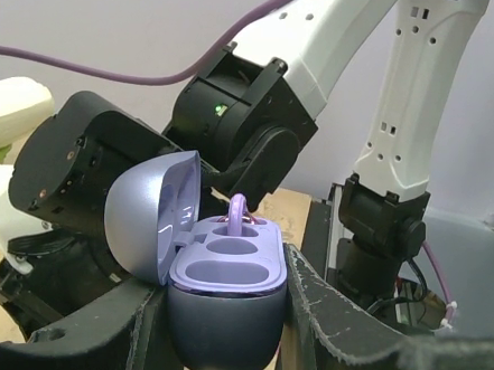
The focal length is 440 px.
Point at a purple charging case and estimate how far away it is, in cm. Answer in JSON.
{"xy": [225, 281], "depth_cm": 11.7}
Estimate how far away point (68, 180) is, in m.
0.20
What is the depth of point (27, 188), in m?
0.21
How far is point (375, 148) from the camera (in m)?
0.43
